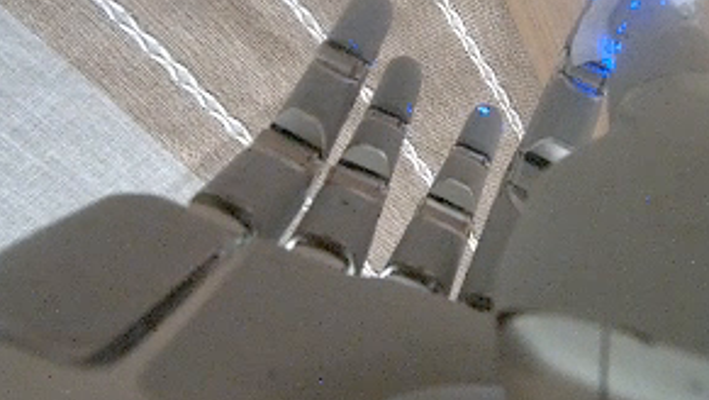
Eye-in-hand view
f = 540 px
**what is distance of pixel column 232, row 52 to the camera
a) 99.4 cm
b) 47.8 cm**
b

**Camera-to-pixel column 54, row 206 range?
a) 50.7 cm
b) 34.0 cm**
a

**What's the distance to pixel column 96, row 42 from the camera position?
a) 64.8 cm
b) 45.9 cm**
b

**Is pixel column 561, row 3 at less than 70 cm from the camera?
a) No
b) Yes**
b

**What's the as-the-crow-flies distance from pixel column 96, row 42 to pixel column 47, row 74?
a) 4.3 cm
b) 8.2 cm**
a

**Camera-to-pixel column 505, row 13 range?
a) 217.8 cm
b) 50.7 cm
c) 105.1 cm
d) 24.5 cm**
b

**Camera-to-pixel column 232, row 147 range?
a) 51.3 cm
b) 79.5 cm**
a

